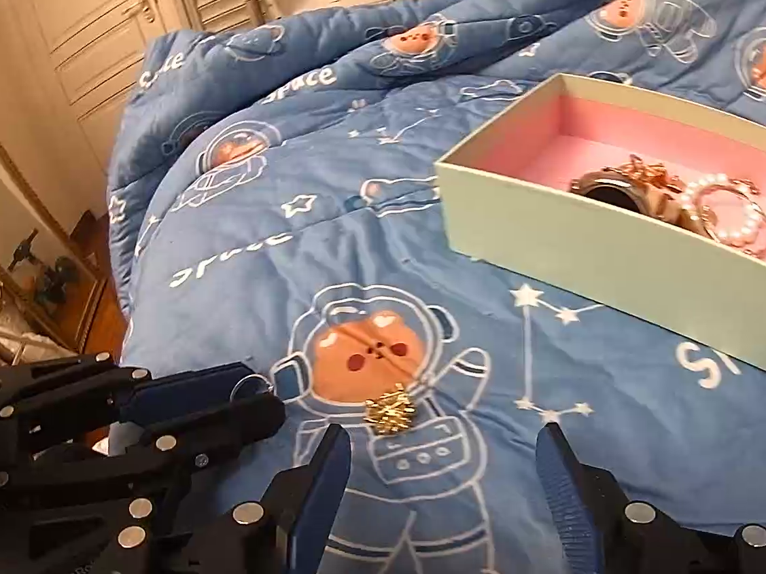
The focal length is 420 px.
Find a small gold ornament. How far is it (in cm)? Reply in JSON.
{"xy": [391, 413], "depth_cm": 14.4}
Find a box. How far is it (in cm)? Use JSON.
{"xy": [542, 140], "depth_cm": 25.1}
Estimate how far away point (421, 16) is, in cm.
33.9
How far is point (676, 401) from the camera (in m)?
0.134
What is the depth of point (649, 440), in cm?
12.6
